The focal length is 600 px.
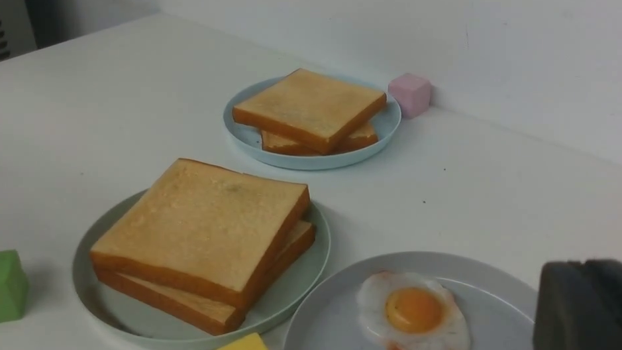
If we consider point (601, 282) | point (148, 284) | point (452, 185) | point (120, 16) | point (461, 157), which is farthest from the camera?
point (120, 16)

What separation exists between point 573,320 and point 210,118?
23.64 inches

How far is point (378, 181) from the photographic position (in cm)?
55.7

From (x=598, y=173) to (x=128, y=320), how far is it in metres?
0.433

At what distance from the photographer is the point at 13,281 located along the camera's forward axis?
1.402 ft

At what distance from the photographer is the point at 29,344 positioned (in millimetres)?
414

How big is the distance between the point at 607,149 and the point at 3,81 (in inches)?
27.17

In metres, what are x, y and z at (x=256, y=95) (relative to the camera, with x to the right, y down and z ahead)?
(-0.057, -0.083, 0.630)

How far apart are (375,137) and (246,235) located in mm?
209

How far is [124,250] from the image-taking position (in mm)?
426

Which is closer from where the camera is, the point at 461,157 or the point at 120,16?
the point at 461,157

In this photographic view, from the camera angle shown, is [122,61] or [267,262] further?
[122,61]

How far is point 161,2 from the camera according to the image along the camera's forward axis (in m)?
0.939

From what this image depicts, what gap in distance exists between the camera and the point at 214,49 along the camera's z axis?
82.6cm

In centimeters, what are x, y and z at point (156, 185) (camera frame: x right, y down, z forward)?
(-12.1, 0.8, 48.1)

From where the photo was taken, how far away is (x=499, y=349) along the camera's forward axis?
393mm

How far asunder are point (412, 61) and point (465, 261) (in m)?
0.306

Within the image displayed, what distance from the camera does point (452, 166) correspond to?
1.886ft

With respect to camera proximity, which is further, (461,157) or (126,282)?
(461,157)

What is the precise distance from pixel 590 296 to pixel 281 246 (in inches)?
14.52

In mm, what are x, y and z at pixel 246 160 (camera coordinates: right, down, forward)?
(-63, -15, 592)

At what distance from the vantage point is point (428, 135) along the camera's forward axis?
24.56 inches

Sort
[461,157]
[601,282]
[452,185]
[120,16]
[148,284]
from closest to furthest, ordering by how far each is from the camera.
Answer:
[601,282]
[148,284]
[452,185]
[461,157]
[120,16]
